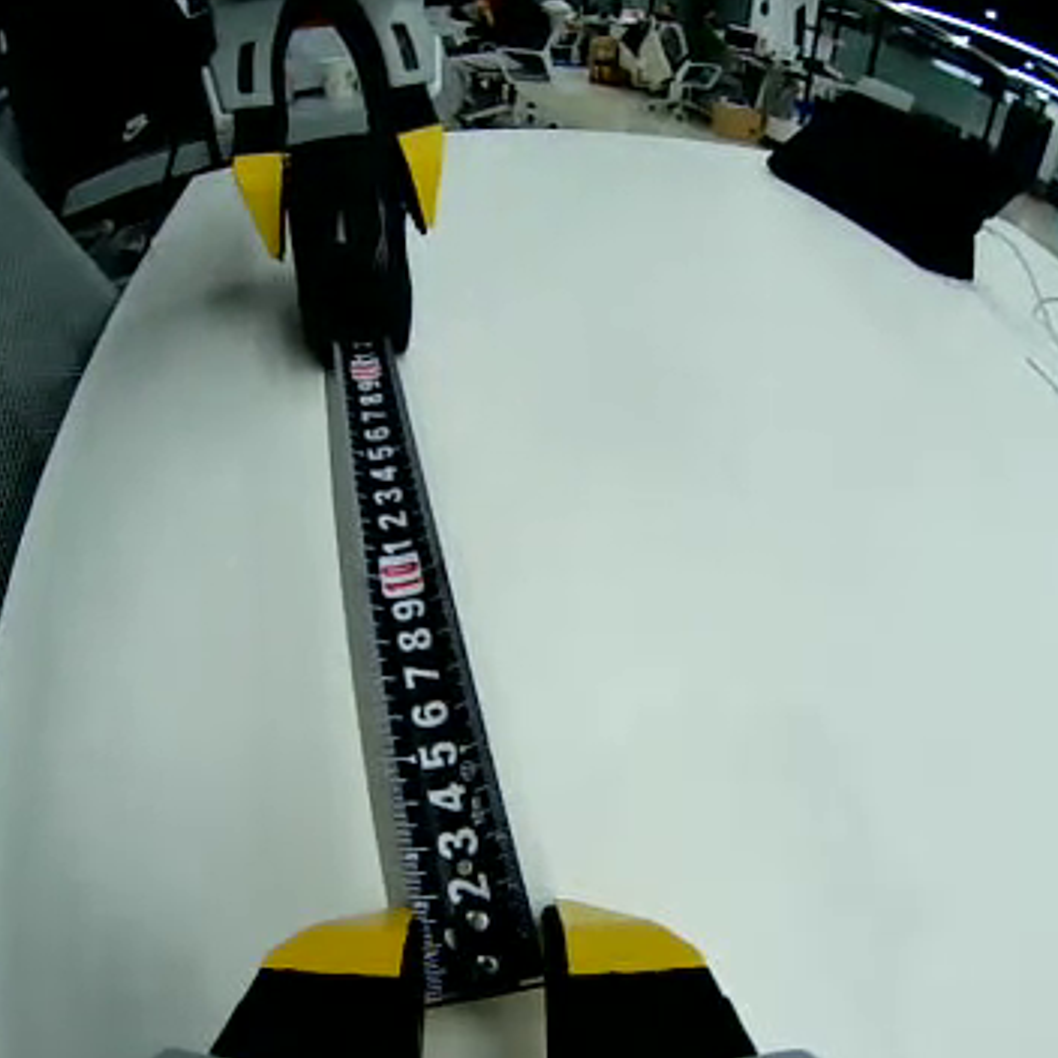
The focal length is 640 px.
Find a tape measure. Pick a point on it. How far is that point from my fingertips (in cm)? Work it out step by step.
Where the fingertips would meet: at (483, 902), depth: about 12.5 cm
Tape measure: at (437, 791), depth: about 13.0 cm
Forward = object depth - fingertip depth = 13.0 - 12.5 = 0.5 cm
Right of the fingertips: about -1.0 cm
Down from the fingertips: about -2.4 cm
Straight-line distance = sqrt(forward^2 + right^2 + down^2) = sqrt(0.5^2 + (-1.0)^2 + (-2.4)^2) = 2.6 cm
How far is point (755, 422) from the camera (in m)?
0.221
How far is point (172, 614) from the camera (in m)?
0.172
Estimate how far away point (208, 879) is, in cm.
12.9
